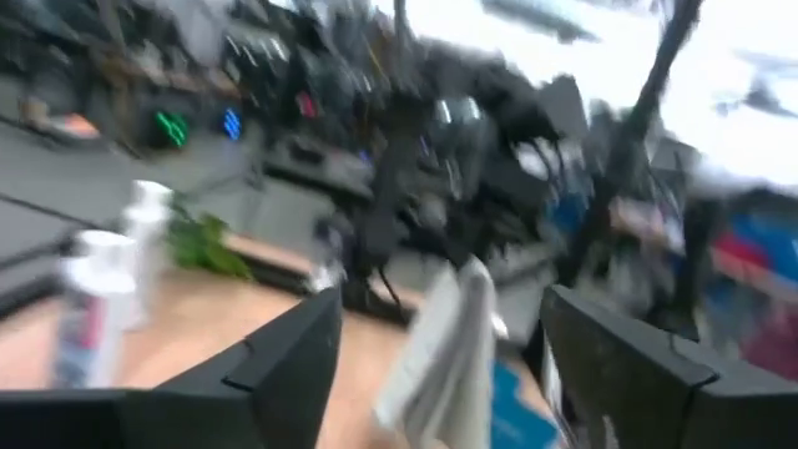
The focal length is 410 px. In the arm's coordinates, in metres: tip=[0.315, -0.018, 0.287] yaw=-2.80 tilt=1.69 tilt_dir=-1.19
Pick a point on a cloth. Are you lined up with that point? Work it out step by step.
Cloth: at (437, 394)
Going straight down, the gripper lands: below the picture
Error right in the picture ≈ 0.086 m
Error up in the picture ≈ 0.254 m
Picture right, in the arm's axes = (cos(yaw), sin(yaw)) = (cos(-2.80), sin(-2.80)) = (-0.942, -0.335)
Picture up, in the arm's axes = (-sin(yaw), cos(yaw)) = (0.335, -0.942)
Move = error right × picture right + error up × picture up = 0.086 × (-0.942, -0.335) + 0.254 × (0.335, -0.942) = (0.004, -0.268) m
Goal = tip + move = (0.315, -0.018) + (0.004, -0.268) = (0.319, -0.286) m
Length of the move = √(0.004² + (-0.268)²) = 0.268 m
Lined up (within 0.02 m)? 0.268 ≥ 0.02, so no
